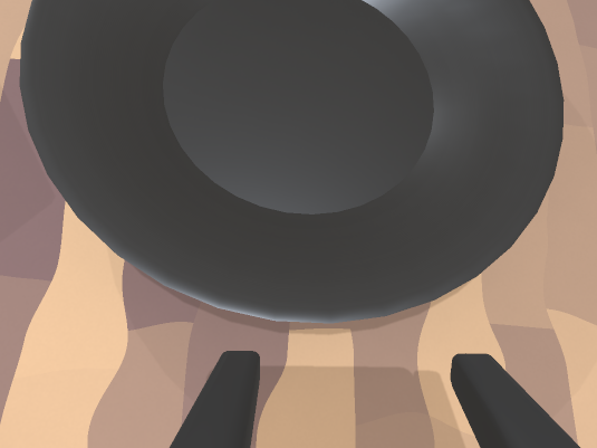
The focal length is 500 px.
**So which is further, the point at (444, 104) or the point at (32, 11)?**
The point at (444, 104) is farther.

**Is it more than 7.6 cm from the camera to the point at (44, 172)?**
yes

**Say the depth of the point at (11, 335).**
It's roughly 11.7 cm from the lens.

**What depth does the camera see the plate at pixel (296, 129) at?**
Close to 14.1 cm.

